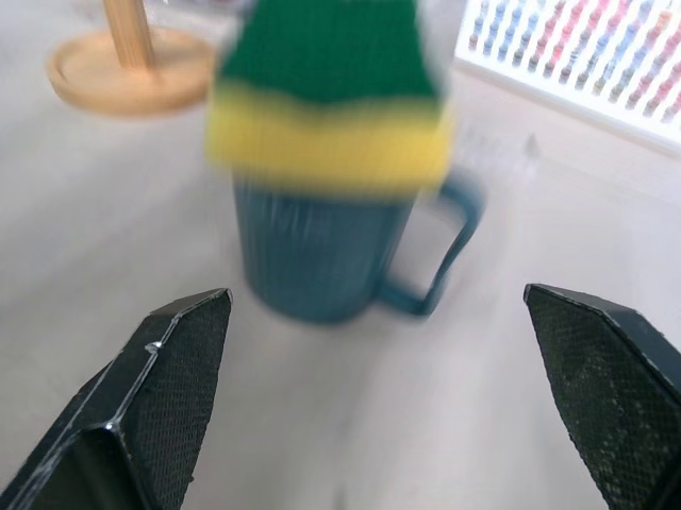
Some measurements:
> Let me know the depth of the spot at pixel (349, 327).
18.4 cm.
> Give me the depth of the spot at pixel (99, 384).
It's about 6.2 cm away.
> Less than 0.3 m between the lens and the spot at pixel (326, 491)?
yes
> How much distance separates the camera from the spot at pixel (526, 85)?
Depth: 36.1 cm.
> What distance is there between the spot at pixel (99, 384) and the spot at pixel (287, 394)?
Roughly 10.8 cm in a straight line.
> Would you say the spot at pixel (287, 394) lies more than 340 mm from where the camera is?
no
